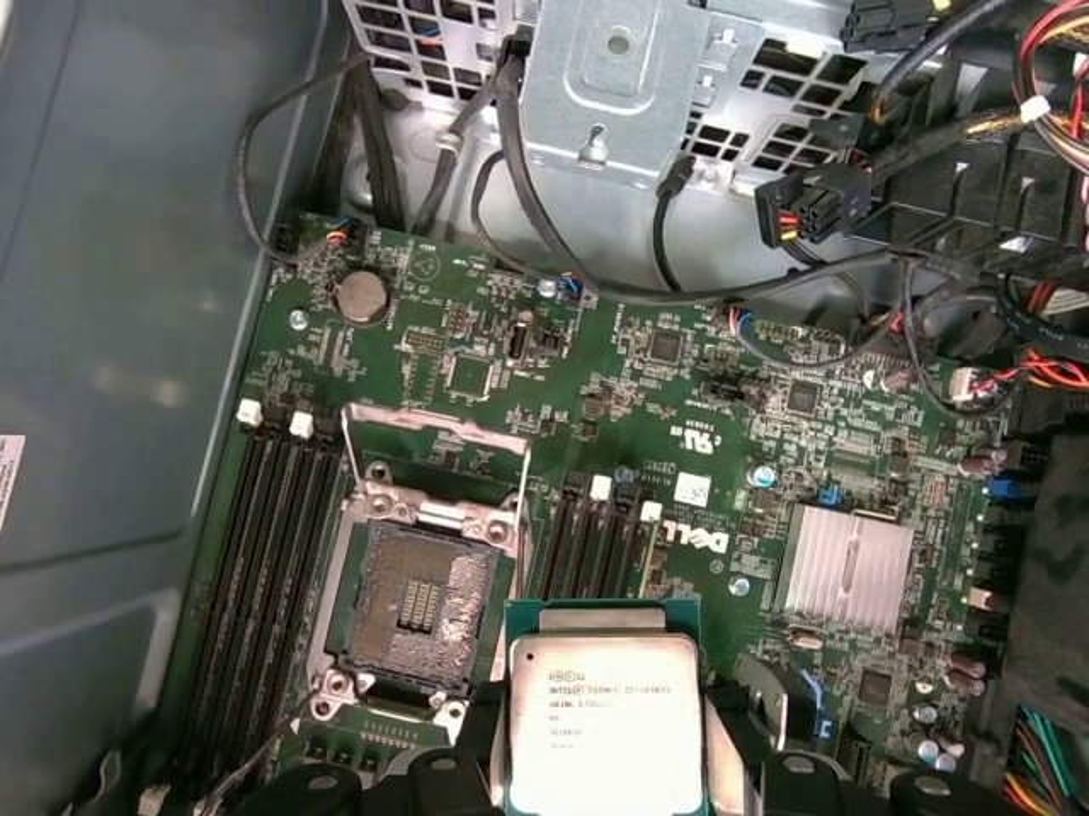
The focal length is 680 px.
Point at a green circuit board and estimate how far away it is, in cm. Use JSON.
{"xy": [644, 398], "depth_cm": 27.0}
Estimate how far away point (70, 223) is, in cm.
16.3
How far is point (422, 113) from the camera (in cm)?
28.9
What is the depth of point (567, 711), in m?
0.148
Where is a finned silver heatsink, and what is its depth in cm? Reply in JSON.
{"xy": [844, 565], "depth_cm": 25.9}
